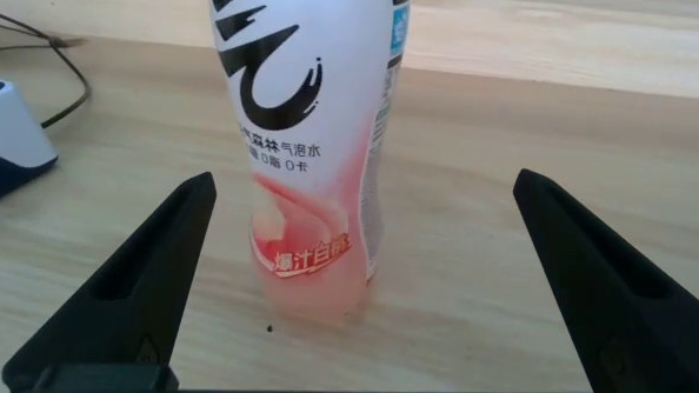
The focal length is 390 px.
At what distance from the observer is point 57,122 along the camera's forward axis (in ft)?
1.20

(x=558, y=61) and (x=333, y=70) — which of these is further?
(x=558, y=61)

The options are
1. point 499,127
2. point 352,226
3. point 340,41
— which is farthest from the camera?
point 499,127

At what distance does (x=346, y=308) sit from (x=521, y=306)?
0.10m

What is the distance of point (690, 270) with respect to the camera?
238 millimetres

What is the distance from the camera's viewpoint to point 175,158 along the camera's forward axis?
0.32 meters

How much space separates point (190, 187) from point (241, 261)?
5.11 inches

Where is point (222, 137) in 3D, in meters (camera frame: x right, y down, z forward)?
(-0.115, -0.054, 0.347)

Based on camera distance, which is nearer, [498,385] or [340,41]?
[340,41]

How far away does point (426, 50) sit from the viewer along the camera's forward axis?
1.469 ft

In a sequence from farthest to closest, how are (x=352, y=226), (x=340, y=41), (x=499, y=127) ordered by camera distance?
(x=499, y=127), (x=352, y=226), (x=340, y=41)

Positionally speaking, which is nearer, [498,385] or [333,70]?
[333,70]

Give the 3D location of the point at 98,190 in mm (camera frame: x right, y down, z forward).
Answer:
(-188, -5, 281)

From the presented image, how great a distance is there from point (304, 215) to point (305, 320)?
7.5 centimetres

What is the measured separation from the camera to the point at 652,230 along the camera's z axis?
0.27m

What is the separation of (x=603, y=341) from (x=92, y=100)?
48.5cm

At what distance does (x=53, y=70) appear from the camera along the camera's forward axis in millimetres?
475

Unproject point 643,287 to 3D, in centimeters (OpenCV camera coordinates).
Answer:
(6.2, 1.9, 8.1)

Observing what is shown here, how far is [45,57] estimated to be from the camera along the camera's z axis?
510 mm

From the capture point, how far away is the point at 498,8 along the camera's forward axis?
399 millimetres

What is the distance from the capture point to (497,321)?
0.20 m

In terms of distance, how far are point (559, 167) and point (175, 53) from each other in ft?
1.61

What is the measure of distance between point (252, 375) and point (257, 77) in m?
0.14
